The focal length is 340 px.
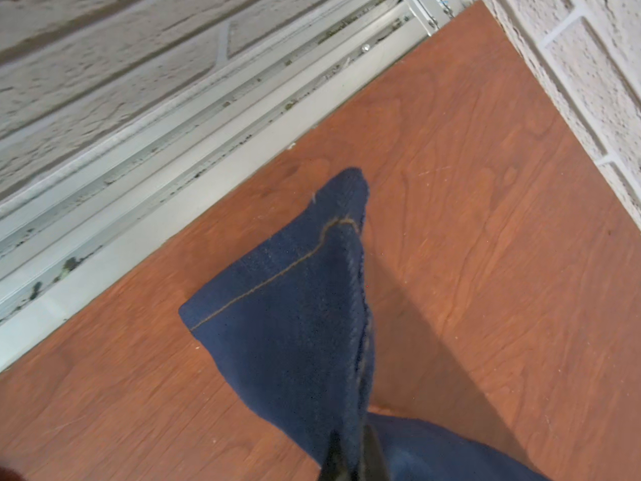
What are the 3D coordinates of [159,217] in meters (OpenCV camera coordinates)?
(-0.106, -0.014, 0.242)

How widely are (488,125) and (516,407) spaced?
0.806 feet

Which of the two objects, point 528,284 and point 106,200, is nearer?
point 106,200

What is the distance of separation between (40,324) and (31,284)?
0.028 metres

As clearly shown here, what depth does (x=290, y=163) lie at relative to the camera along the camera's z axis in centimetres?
25.6

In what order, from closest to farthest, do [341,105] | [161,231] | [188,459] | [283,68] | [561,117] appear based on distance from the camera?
[188,459]
[161,231]
[341,105]
[283,68]
[561,117]

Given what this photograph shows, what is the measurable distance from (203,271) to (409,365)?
0.159m

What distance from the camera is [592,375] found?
306 mm

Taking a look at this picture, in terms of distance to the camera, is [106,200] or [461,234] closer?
[106,200]

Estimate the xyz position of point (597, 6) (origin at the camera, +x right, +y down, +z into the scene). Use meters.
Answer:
(0.254, -0.200, 0.289)

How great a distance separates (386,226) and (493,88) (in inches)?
7.78

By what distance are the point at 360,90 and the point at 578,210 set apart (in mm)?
265

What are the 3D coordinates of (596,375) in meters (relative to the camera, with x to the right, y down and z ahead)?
(0.273, 0.125, 0.308)

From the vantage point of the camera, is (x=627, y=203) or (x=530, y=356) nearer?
(x=530, y=356)

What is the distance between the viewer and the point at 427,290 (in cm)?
26.9

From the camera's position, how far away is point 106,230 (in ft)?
0.780

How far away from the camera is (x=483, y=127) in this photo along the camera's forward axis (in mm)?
322

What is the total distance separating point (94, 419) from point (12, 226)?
13.0 cm

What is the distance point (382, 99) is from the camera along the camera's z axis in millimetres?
292

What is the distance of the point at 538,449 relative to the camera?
0.894 ft

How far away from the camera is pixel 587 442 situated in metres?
0.290

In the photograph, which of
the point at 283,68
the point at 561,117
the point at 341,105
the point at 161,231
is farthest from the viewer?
the point at 561,117

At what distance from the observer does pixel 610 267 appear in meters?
0.341
